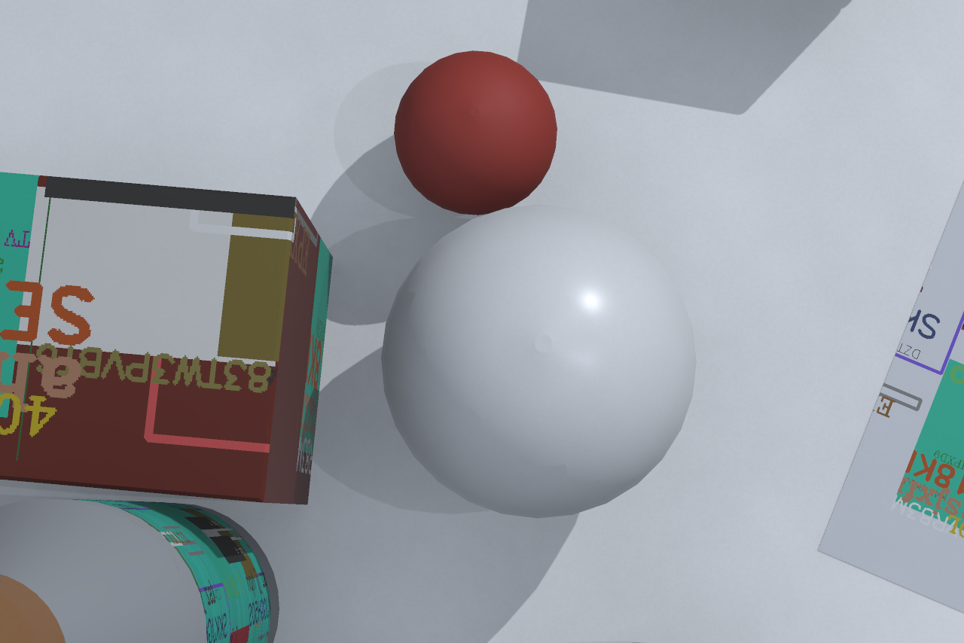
**Question:** Compute the depth of the ball seen at <538, 361> in camera coordinates. Give it in cm. Number only.
**Answer:** 30.4

**Question:** In this picture, how far from the camera is the point at <337, 474>? Give it in cm. Number only.
**Answer:** 37.2

**Question:** Give the depth of the point at <776, 541> relative to the camera. Give it in cm. Number only.
**Answer:** 37.0

**Question:** how far away is the ball seen at <538, 361> from the point at <337, 474>
Give it in cm. Number only.
**Answer:** 8.9

**Question:** Distance to the point at <959, 346> exceeds distance to the point at <43, 578> by how much? Give it in cm. Number only.
**Answer:** 14.1

